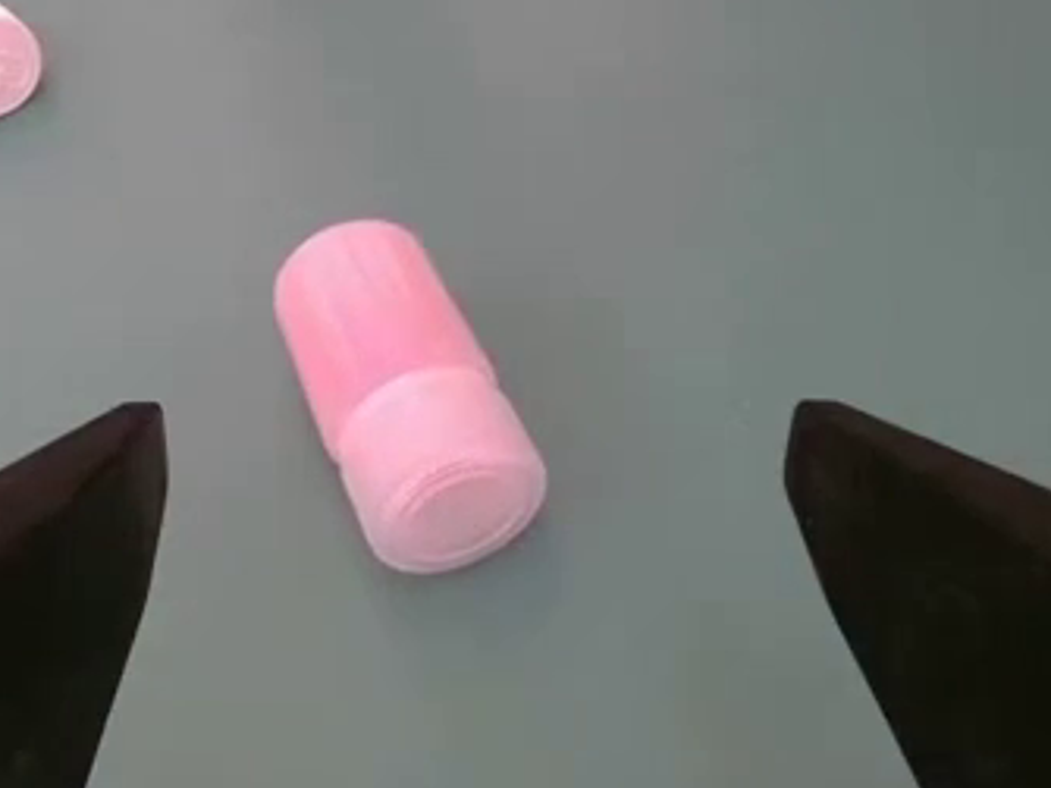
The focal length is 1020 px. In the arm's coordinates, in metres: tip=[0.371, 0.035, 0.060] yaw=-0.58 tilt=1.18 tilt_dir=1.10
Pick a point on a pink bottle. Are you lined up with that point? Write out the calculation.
Pink bottle: at (418, 422)
Going straight down, the gripper lands at: (560, 713)
Offset right in the picture: about -0.016 m
Offset up in the picture: about 0.036 m
Picture right, in the arm's axes = (cos(yaw), sin(yaw)) = (cos(-0.58), sin(-0.58)) = (0.836, -0.548)
Picture up, in the arm's axes = (-sin(yaw), cos(yaw)) = (0.548, 0.836)
Move = offset right * picture right + offset up * picture up = -0.016 * (0.836, -0.548) + 0.036 * (0.548, 0.836) = (0.006, 0.039) m
Goal = tip + move = (0.371, 0.035) + (0.006, 0.039) = (0.377, 0.074) m
Distance to move = sqrt(0.006^2 + 0.039^2) = 0.039 m
Lined up (within 0.02 m)? 0.039 >= 0.02, so no
